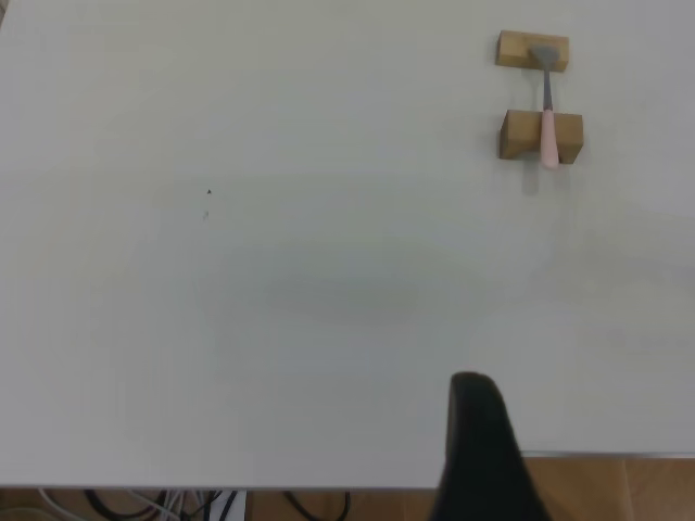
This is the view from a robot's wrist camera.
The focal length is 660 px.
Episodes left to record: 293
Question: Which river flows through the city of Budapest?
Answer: The Danube

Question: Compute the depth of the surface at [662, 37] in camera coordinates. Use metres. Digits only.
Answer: 0.592

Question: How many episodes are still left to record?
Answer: 293 episodes

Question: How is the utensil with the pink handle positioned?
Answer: It is resting across two brown blocks, held up off the tabletop.

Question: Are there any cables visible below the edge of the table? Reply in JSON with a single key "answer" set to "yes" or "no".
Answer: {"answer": "yes"}

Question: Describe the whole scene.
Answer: A mostly empty white tabletop is seen from above, with a small pink-handled utensil lying across two brown blocks near the upper right. A dark gripper finger reaches in from the bottom. Below the table edge, some cables and a brown floor can be seen.

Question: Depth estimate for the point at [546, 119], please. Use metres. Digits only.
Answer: 0.519

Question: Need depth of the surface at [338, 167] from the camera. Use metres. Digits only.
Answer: 0.536

